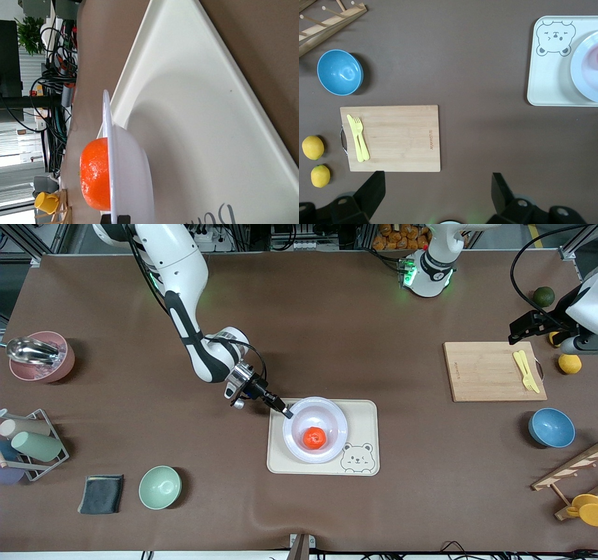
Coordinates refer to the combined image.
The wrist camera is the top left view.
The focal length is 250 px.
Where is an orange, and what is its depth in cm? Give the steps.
Pixel: (94, 173)
Edge pixels: (93, 140), (96, 209)
Span in pixels = sqrt((96 - 93)^2 + (209 - 140)^2) = 69 px
Actual span: about 6.8 cm
Depth = focal length * actual span / span in pixels = 250 * 6.8 / 69 = 24.6 cm
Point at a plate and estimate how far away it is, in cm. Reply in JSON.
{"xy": [131, 175], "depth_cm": 18.1}
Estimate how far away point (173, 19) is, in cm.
21.0
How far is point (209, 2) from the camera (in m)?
0.175
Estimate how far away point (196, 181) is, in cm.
20.3
